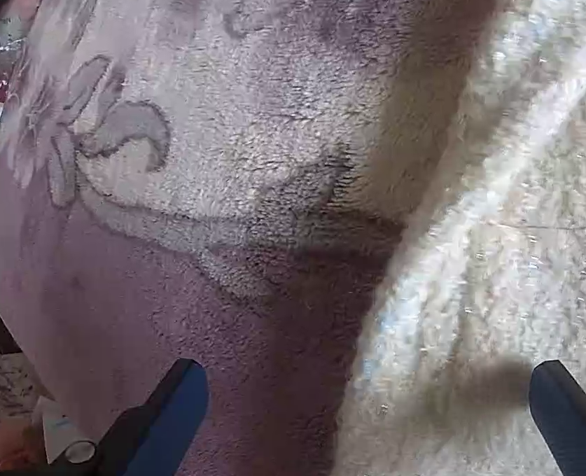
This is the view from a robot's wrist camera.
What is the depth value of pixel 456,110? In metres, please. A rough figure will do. 0.14 metres
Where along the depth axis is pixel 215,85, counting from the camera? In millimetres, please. 220 millimetres
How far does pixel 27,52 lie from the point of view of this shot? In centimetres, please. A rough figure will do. 46 centimetres
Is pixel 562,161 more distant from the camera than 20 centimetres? No
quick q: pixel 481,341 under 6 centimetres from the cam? No
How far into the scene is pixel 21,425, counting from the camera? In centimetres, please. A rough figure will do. 109 centimetres
